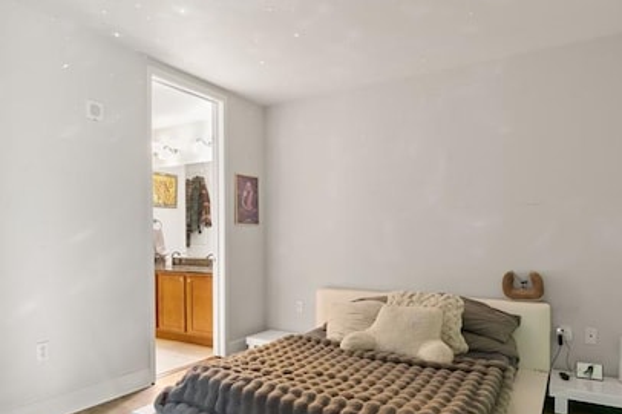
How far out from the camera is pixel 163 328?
196 inches

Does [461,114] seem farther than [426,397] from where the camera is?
Yes

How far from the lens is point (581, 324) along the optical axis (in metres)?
3.46

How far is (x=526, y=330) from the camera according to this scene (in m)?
3.44

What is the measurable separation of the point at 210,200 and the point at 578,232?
3799 mm

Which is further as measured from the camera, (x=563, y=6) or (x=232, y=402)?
(x=563, y=6)

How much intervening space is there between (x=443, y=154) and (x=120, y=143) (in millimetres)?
2507

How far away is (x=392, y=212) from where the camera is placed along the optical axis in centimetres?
416

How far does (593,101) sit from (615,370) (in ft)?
5.97

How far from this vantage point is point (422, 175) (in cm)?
406

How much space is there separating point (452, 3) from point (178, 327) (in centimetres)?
382

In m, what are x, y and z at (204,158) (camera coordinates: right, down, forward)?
(-1.31, -0.58, 5.65)

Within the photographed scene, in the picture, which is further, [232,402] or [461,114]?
[461,114]

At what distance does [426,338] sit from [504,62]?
218 centimetres

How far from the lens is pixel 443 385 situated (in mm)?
2395

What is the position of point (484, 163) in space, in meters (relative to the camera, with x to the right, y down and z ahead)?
(1.31, -0.32, 3.84)

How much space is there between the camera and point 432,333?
301cm

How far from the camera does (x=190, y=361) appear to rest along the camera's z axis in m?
4.13

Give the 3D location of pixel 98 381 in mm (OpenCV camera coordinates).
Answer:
(-1442, 1181, 2985)

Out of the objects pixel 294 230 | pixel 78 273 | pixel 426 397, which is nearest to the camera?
pixel 426 397

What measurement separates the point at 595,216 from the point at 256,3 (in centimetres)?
266

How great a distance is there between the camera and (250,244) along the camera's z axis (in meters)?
4.58

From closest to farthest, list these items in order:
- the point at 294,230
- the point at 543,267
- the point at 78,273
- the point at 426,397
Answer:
the point at 426,397, the point at 78,273, the point at 543,267, the point at 294,230
